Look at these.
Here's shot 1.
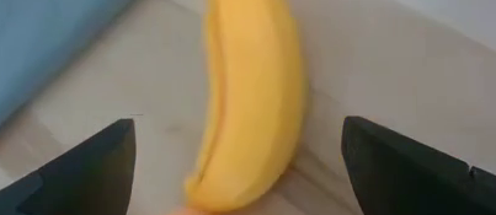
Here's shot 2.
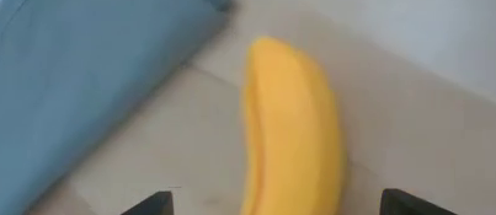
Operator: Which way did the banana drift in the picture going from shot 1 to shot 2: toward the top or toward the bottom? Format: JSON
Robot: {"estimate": "toward the bottom"}
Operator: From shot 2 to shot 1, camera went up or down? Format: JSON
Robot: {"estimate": "down"}
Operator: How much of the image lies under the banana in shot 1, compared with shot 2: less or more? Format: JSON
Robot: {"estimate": "more"}
